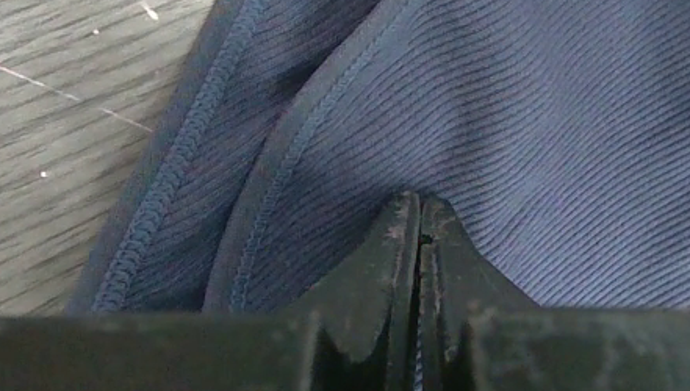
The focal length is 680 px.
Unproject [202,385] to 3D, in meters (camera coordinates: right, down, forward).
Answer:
(-0.007, 0.009, 0.034)

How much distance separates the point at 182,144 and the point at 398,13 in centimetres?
4.7

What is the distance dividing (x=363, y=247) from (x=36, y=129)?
2.31 inches

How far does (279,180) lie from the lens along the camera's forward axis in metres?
0.129

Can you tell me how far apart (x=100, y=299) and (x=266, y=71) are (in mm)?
50

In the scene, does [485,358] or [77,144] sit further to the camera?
[77,144]

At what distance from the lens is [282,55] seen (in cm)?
12.9

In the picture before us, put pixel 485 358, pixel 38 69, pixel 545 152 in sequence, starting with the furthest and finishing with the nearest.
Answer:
pixel 545 152
pixel 38 69
pixel 485 358

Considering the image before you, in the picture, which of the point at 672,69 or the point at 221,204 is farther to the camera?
the point at 672,69

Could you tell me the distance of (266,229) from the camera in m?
0.132

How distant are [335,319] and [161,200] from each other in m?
0.055

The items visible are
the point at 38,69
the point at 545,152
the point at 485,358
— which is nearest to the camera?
the point at 485,358

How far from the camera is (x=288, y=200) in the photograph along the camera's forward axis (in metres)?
0.133

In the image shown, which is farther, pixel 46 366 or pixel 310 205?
pixel 310 205

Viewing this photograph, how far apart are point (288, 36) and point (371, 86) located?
0.061 ft

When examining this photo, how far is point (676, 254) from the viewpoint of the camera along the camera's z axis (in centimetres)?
17.3

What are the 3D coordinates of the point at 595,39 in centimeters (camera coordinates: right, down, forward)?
(6.0, -3.7, 15.4)

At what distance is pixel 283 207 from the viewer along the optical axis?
13.3 centimetres

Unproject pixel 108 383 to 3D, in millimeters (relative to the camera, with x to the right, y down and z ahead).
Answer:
(-11, 9, 35)

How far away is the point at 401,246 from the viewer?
109 mm

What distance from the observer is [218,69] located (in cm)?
12.4

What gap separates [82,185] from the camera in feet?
0.408

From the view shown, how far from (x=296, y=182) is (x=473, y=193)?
0.040 meters
